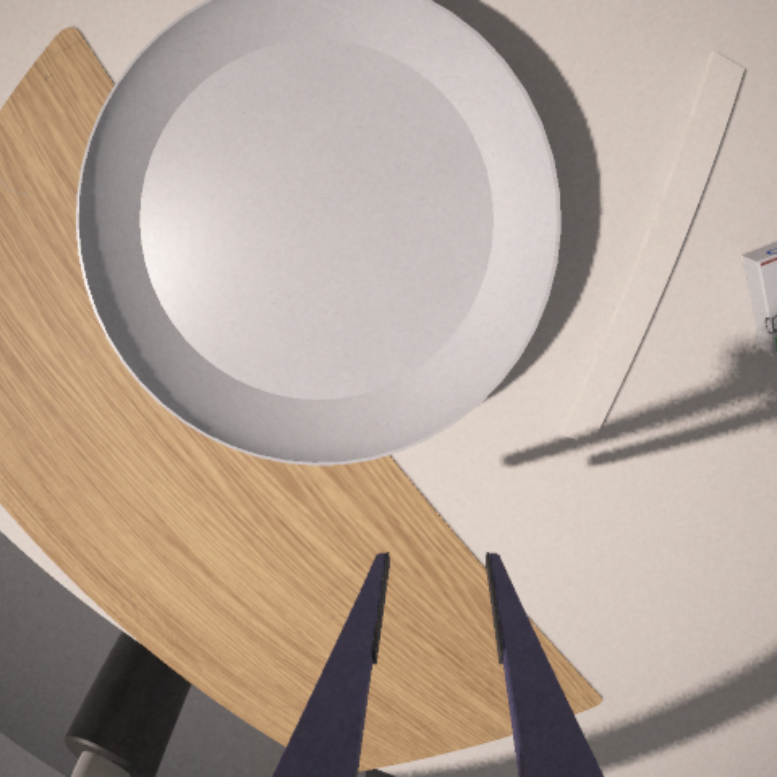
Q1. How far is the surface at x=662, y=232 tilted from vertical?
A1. 90°

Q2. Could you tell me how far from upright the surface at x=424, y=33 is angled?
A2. 50°

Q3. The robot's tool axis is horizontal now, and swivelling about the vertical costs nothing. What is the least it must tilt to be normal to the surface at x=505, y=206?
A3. 56°

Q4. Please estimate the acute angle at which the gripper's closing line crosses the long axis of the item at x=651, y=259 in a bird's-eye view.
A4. 73°

